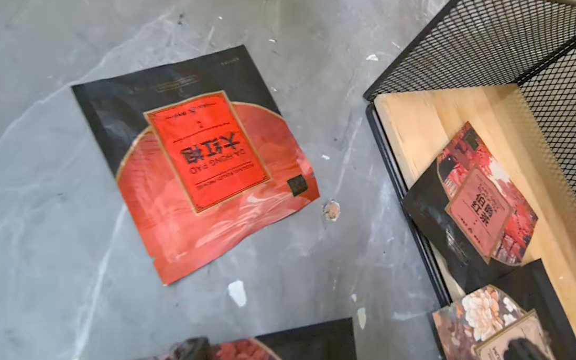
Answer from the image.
Operator: Who's farther from the camera here, point <97, 279> or point <88, 53>?
Robot: Point <88, 53>
Operator: Is point <32, 185> more distant from the camera than 3.5 inches?
Robot: Yes
Operator: Point <567, 218> — depth?
Robot: 9.1 inches
